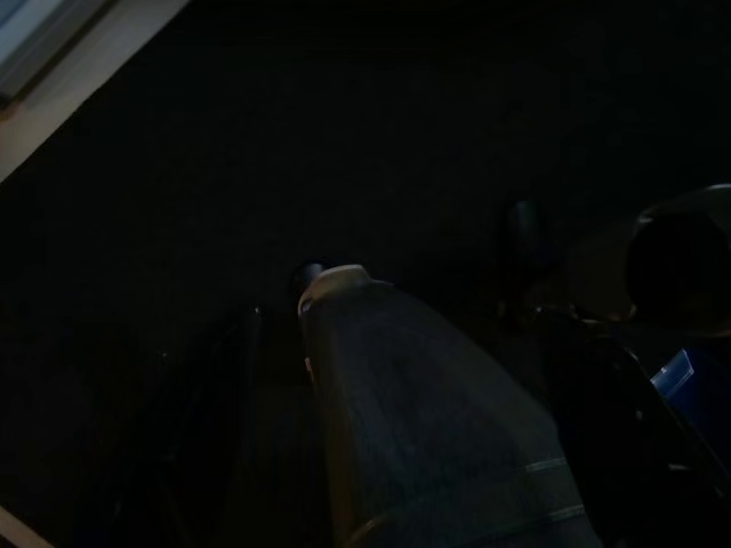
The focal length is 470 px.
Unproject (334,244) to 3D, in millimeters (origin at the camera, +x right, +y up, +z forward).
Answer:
(-45, 36, 631)

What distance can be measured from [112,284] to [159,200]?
126 mm

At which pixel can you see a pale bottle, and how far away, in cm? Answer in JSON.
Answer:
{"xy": [423, 424], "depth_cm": 12.0}

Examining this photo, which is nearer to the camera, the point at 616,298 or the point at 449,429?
the point at 449,429

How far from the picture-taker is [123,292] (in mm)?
609

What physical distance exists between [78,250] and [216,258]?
176 mm

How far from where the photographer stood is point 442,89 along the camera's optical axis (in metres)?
0.630

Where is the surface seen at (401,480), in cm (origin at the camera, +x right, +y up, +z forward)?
(0.8, -4.9, 10.8)

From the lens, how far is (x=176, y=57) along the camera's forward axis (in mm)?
606

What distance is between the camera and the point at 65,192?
59.7 cm

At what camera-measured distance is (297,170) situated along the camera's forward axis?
2.049 feet

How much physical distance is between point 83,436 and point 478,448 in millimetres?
666

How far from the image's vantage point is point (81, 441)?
0.611 meters

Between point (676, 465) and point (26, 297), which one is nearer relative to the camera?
point (676, 465)

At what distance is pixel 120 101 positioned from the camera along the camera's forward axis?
23.63 inches

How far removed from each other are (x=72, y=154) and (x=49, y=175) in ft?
0.128

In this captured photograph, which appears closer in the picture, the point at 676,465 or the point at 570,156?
the point at 676,465

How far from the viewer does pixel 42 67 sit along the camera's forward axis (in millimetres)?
573
